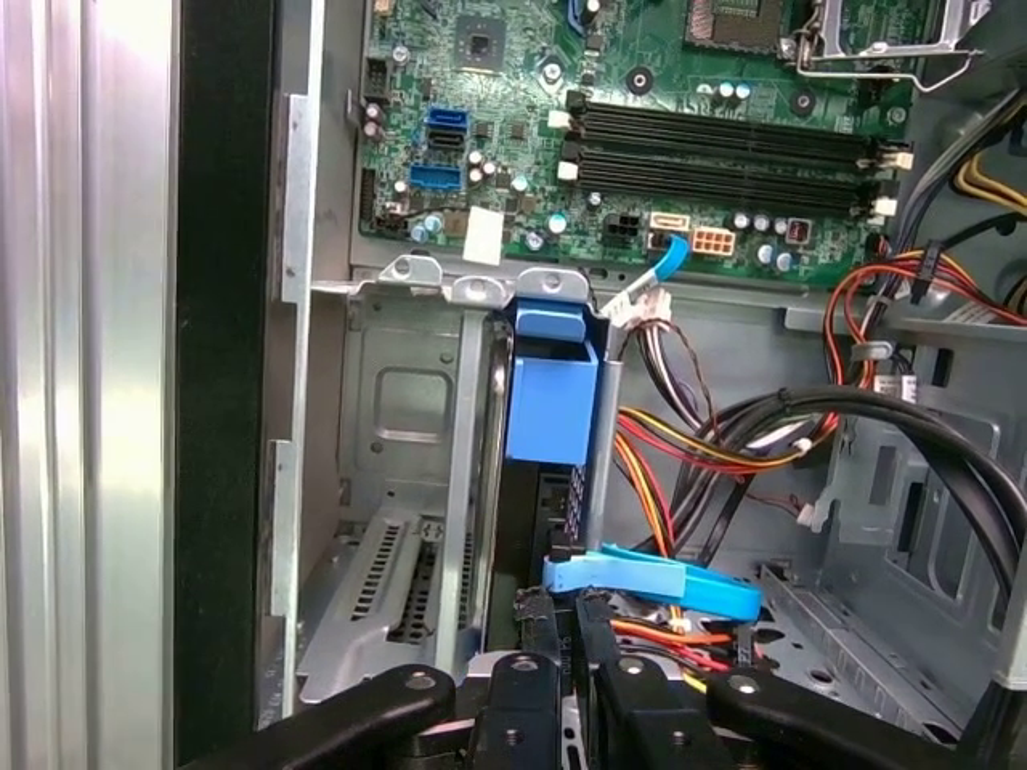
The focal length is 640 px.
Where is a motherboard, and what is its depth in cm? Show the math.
Position in the image: (612, 127)
Edges: (363, 110), (909, 151)
Span in pixels = √((909 − 363)² + (151 − 110)²) = 548 px
True span ≈ 23.8 cm
Distance from the camera = focal length × true span ÷ span in pixels = 640 × 23.8 ÷ 548 = 27.8 cm
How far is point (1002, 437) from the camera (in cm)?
22.2
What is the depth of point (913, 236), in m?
0.29
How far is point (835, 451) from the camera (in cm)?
26.7
